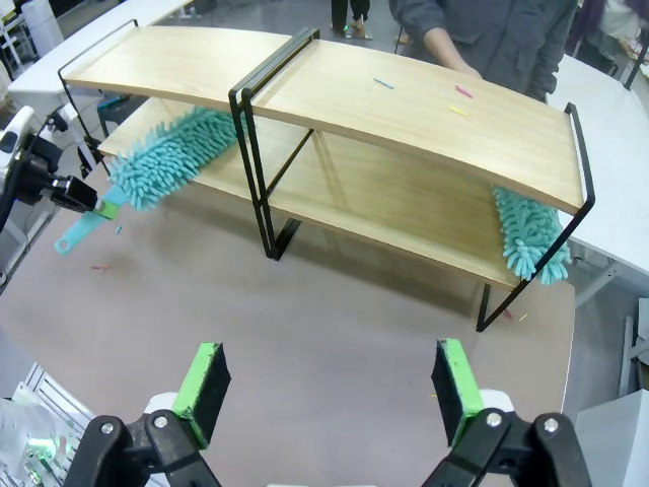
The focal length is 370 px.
**Question:** Relative to the camera, is the surface at column 639, row 244 nearer than the surface at column 455, row 101?
**Answer:** nope

**Question:** Relative to the camera, is the surface at column 71, row 160 nearer than the surface at column 115, row 147?
**Answer:** nope

**Question:** Relative to the camera, is the surface at column 526, row 170 nearer than the surface at column 284, row 412?
**Answer:** yep

**Question:** Less than 25 cm from the camera: is that where the surface at column 116, row 70 is?
**Answer:** nope

**Question:** How far apart are the surface at column 71, row 160 and the surface at column 455, row 101 in real space, point to point? Measure in centimetres. Leave out the unit.
**Answer:** 255.1

**Question:** How far off is the surface at column 115, row 147 from the surface at column 284, row 412? Measure in centimetres. Leave out the unit.
**Answer:** 59.2

